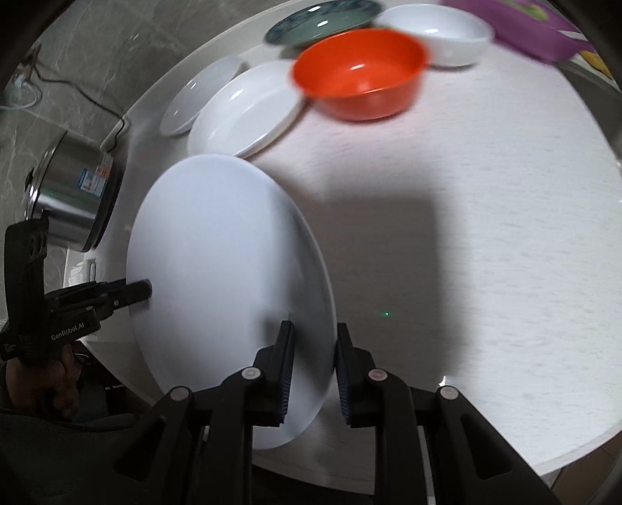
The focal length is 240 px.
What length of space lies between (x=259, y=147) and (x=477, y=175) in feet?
0.632

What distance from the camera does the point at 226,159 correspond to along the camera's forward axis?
0.418 feet

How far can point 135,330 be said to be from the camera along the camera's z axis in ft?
0.604

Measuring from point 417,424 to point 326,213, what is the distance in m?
0.151

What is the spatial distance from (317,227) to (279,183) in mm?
59

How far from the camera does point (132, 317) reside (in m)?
0.187

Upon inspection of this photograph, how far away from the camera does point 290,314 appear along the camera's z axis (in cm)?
12.8

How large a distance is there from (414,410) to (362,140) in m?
0.192

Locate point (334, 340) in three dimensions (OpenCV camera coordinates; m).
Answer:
(0.011, 0.033, 0.106)

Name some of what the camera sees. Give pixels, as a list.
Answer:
- white bowl [439,30]
- stainless steel pot [74,194]

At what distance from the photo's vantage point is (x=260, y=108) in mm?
233

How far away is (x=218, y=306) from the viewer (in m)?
0.160

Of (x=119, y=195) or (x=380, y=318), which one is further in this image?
(x=119, y=195)

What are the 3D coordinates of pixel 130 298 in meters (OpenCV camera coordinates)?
(-0.161, 0.026, 0.165)

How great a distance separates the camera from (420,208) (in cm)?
15.1

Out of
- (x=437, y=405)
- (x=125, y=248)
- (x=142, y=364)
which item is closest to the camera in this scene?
(x=437, y=405)

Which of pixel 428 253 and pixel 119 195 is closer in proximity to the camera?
pixel 428 253

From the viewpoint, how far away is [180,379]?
0.541 feet
